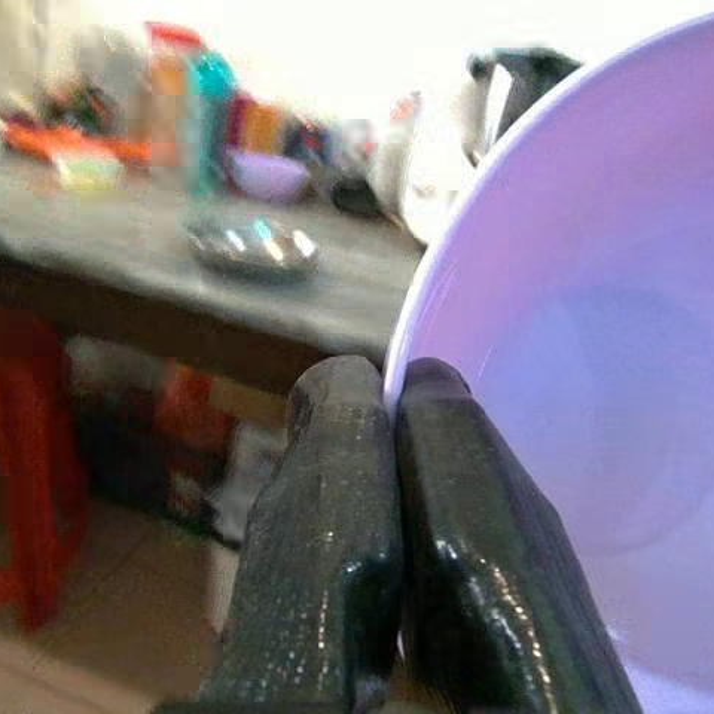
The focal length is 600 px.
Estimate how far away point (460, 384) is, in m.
0.083
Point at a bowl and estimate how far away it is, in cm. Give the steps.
Pixel: (267, 177)
Edges: (229, 171), (307, 184)
Size in pixels = √((307 - 229)² + (184 - 171)²) = 79 px
Actual size ≈ 13.1 cm
Depth = focal length × actual size / size in pixels = 600 × 13.1 / 79 = 99.5 cm
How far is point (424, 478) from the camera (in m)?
0.065
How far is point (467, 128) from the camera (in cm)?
91.1
